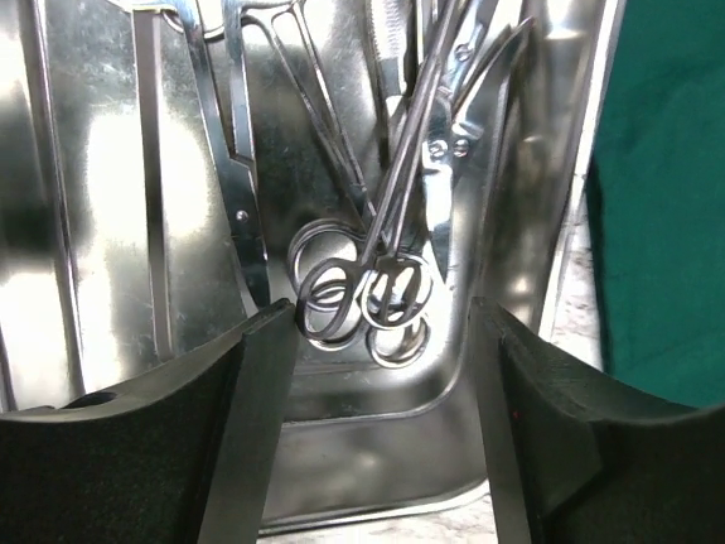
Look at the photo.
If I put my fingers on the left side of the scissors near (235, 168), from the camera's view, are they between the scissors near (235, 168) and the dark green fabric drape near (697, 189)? no
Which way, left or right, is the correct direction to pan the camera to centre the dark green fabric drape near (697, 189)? right
